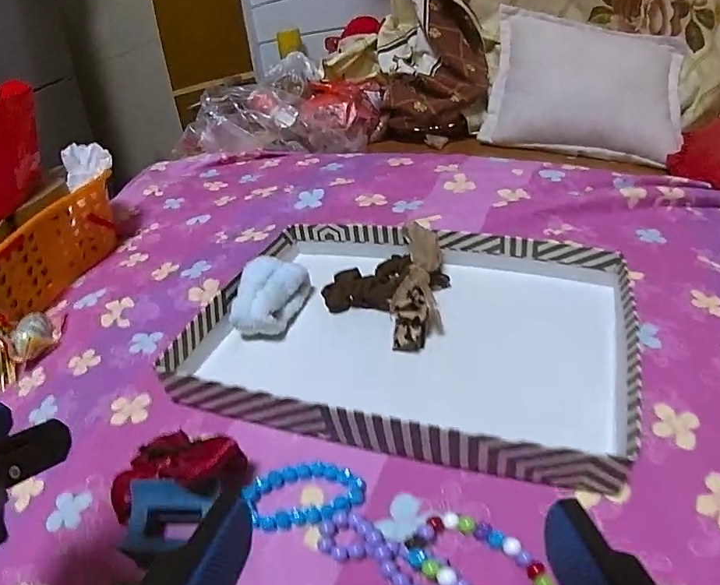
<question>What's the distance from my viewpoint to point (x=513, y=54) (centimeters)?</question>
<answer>90.6 centimeters</answer>
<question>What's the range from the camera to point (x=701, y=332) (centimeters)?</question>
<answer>32.4 centimeters</answer>
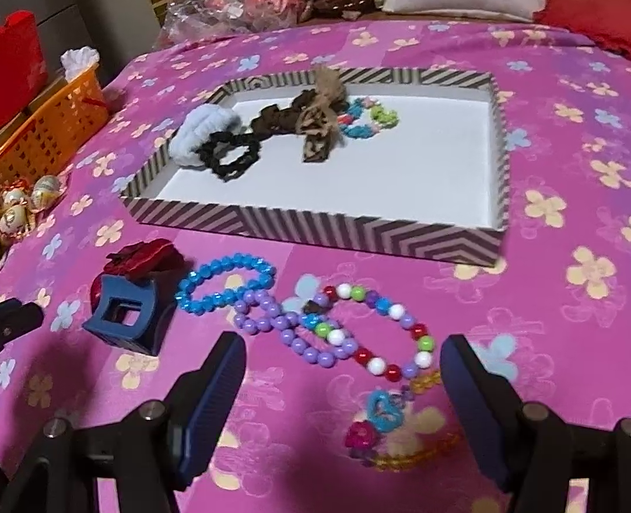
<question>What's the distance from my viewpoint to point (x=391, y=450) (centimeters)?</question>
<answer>15.9 centimeters</answer>
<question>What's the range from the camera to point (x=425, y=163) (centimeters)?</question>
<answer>28.4 centimeters</answer>
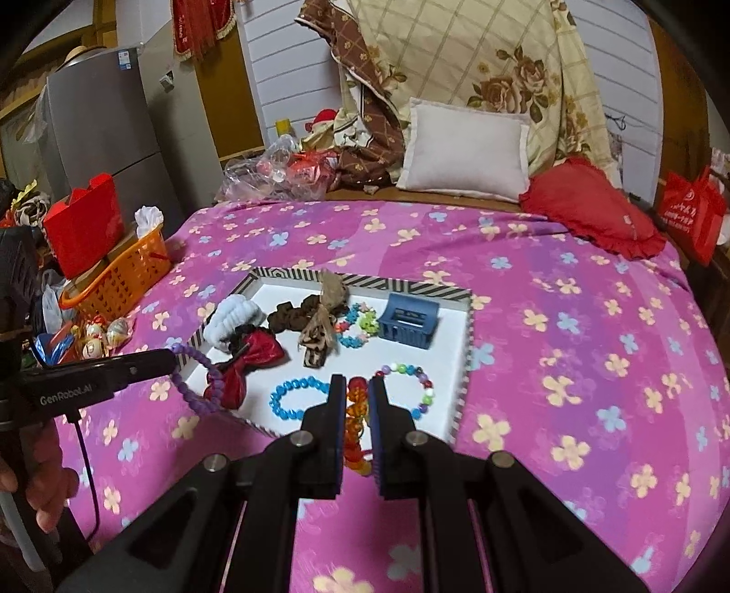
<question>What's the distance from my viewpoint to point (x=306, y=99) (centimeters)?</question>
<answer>90.1 centimeters</answer>
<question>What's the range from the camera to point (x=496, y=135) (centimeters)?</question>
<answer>65.4 centimeters</answer>
